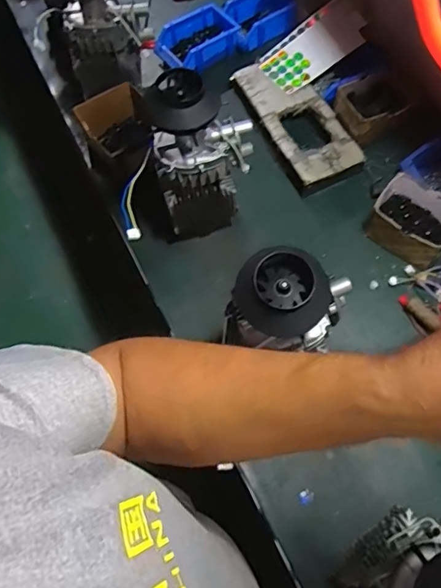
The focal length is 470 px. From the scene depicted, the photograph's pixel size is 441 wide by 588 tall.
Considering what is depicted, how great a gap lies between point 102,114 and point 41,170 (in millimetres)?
966

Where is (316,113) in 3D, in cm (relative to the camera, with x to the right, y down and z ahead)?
(20.8, -38.9, 95.6)

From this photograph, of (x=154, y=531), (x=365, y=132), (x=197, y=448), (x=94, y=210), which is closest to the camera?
(x=154, y=531)

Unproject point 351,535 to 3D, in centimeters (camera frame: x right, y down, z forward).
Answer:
(19.3, 33.8, 73.6)

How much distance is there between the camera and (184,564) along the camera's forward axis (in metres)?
0.312

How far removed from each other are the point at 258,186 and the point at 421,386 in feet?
2.475

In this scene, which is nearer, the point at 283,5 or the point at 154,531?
the point at 154,531

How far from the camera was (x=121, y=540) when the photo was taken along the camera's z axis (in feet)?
0.884

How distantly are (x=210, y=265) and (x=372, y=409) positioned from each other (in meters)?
0.675

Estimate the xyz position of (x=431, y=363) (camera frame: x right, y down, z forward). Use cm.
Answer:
(11.5, 3.6, 25.6)

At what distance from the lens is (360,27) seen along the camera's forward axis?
1.012 m

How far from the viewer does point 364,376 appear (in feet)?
0.932

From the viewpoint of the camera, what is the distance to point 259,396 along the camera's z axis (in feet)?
1.083

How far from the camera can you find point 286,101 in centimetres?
94.9

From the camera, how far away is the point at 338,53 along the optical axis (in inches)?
40.28

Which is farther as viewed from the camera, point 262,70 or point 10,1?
point 10,1

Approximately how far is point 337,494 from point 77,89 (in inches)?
38.01

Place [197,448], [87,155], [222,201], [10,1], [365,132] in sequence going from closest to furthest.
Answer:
[197,448]
[222,201]
[365,132]
[87,155]
[10,1]

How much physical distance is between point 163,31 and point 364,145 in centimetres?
54.8

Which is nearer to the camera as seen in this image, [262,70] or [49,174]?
[262,70]

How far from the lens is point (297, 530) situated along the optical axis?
75.2 cm

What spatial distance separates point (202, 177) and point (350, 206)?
35.7 centimetres

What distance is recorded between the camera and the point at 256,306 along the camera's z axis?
1.763 ft
